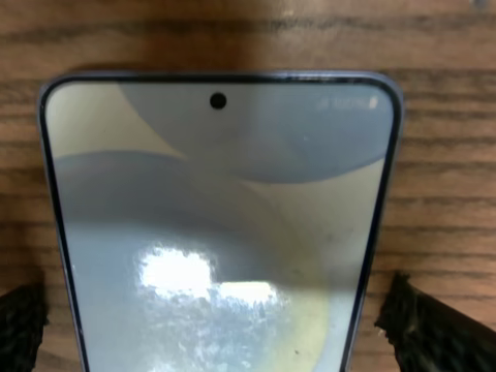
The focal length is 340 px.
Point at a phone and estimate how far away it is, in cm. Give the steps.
Location: (220, 207)
Endpoints: (57, 221), (379, 221)
Apparent size = 379 − 57 = 322 px
True size ≈ 8.3 cm
Distance = focal length × true size / apparent size = 340 × 8.3 / 322 = 8.8 cm
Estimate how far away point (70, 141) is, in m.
0.079
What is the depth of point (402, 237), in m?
0.088
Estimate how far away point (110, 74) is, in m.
0.074
